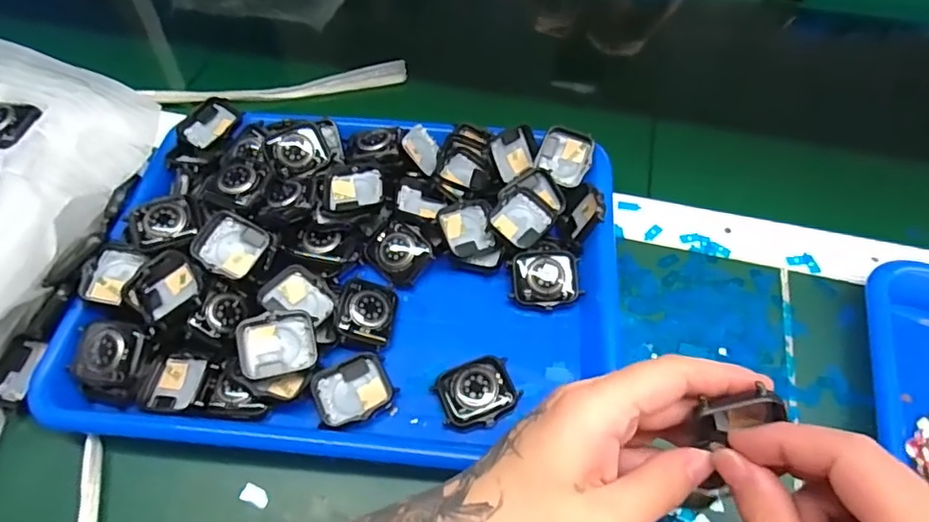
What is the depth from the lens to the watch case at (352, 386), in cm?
33.4
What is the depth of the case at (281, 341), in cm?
33.1
